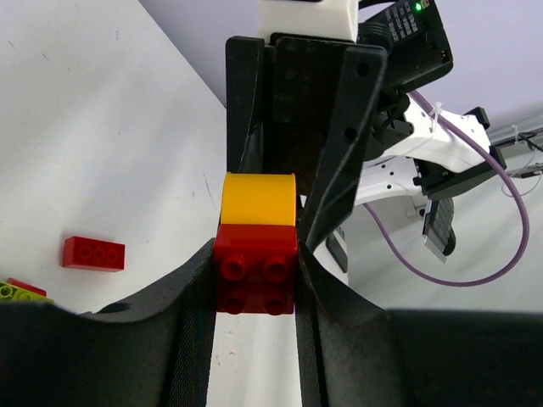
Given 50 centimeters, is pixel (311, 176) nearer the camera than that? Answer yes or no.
yes

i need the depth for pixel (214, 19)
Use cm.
Depth: 64.2 centimeters.

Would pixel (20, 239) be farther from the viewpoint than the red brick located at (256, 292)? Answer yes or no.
yes

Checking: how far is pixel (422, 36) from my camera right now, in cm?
Close to 21.9 centimeters.

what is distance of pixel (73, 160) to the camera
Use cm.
40.6 centimeters or so.

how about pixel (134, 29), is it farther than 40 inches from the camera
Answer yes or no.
no

